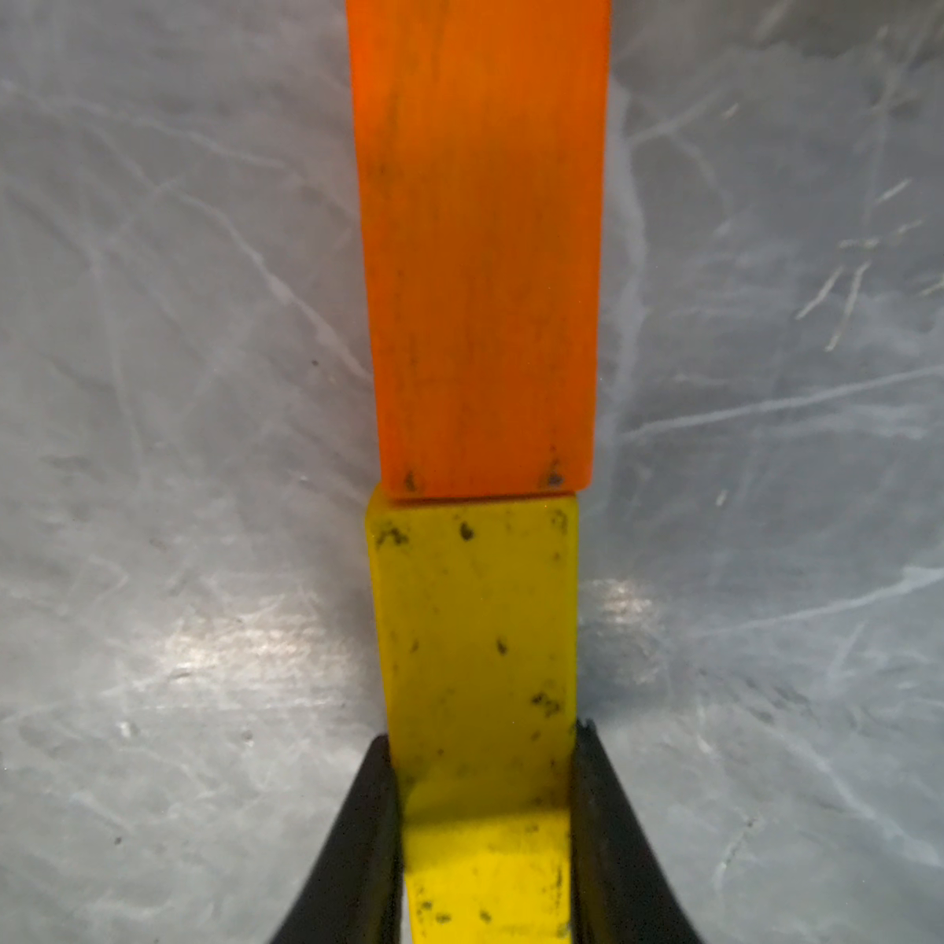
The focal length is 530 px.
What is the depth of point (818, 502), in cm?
9.2
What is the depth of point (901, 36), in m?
0.073
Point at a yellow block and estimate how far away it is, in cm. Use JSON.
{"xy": [472, 565], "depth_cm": 7.4}
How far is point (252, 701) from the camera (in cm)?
9.6
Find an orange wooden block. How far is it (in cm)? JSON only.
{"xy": [477, 76], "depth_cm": 5.8}
